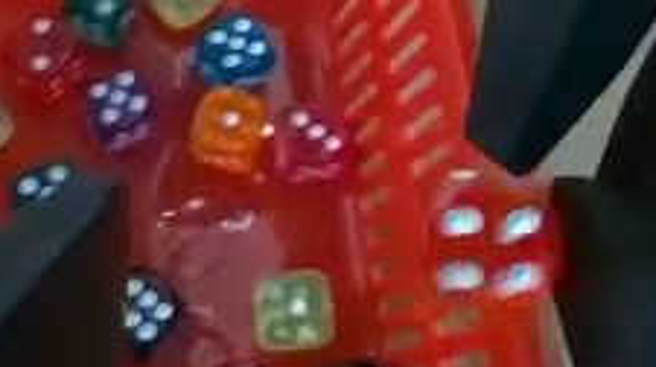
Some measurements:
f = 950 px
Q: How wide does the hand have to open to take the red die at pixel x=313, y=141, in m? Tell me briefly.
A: Measured across, the red die at pixel x=313, y=141 comes to 0.016 m.
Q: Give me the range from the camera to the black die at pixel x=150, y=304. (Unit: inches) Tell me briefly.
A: The depth of the black die at pixel x=150, y=304 is 7.1 in.
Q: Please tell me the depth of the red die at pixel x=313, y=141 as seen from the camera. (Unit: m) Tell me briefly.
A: The red die at pixel x=313, y=141 appears at a camera distance of 0.198 m.
